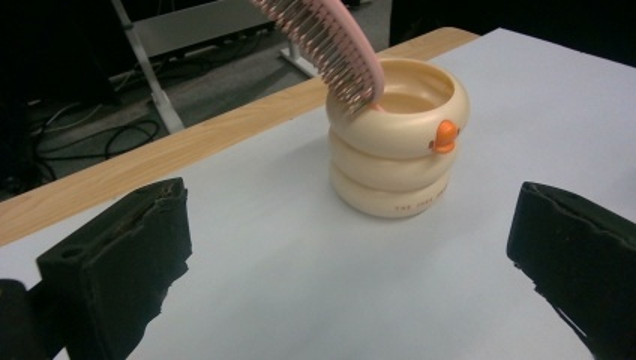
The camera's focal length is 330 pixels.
Input: Say whether the small orange duck beak at pixel (446, 135) is located less than 26cm from the camera that shot this.
Output: Yes
Input: For this image, determine the depth of the spot at pixel (422, 122). Use cm. No need to be exact.
Output: 20
Input: Is the spot at pixel (218, 143) less than 20cm from the camera?
Output: No
Input: Need depth of the spot at pixel (600, 275) from the camera. Use cm. No need to be exact.
Output: 6
Input: How far does the camera sit from the spot at pixel (321, 144) in cm? No need to be exact.
Output: 35
Input: What's the z-distance of the spot at pixel (389, 278) from the camera in cm? No need to be exact.
Output: 23
Input: Between the small orange duck beak at pixel (446, 135) and the spot at pixel (477, 341), how far is it in cm? No need to be exact.
Output: 13
Input: Determine the distance from the spot at pixel (218, 143) to the spot at pixel (422, 122). Use cm. No need to be exact.
Output: 26
